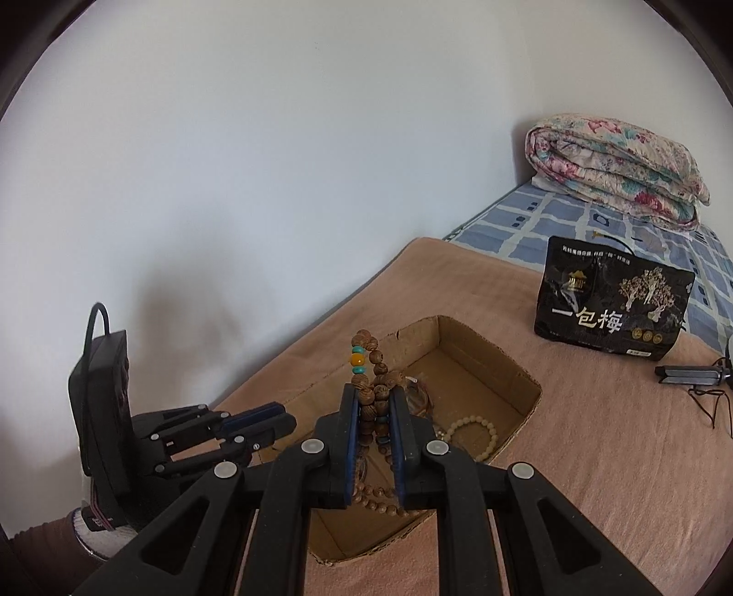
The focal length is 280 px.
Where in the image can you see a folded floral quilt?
(614, 169)

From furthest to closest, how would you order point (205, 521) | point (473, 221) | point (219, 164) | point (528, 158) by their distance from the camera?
point (528, 158)
point (473, 221)
point (219, 164)
point (205, 521)

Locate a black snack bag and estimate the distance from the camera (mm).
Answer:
(609, 312), 270 mm

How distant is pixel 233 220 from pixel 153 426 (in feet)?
0.867

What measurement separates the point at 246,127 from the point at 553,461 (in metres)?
0.528

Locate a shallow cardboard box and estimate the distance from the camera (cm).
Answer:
(479, 343), 29.8 cm

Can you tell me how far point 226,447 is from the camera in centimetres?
15.5

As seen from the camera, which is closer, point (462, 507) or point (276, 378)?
point (462, 507)

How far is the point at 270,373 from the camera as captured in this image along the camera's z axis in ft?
1.304

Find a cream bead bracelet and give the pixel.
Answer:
[472,431]

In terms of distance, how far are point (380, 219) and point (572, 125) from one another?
0.784 m

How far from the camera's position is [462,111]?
0.534 meters

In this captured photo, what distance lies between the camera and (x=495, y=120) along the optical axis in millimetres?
643

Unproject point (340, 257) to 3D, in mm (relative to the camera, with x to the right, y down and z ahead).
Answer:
(-48, -102, 468)

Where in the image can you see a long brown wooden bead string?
[366,361]

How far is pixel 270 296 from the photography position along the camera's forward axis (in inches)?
15.86

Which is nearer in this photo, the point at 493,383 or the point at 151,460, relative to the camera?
the point at 151,460

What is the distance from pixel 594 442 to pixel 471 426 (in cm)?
15.5

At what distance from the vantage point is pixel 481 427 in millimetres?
271

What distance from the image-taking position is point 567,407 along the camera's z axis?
0.262 m

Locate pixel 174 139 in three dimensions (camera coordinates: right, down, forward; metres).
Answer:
(-0.225, -0.207, 0.218)

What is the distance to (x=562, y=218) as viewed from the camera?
63.2cm
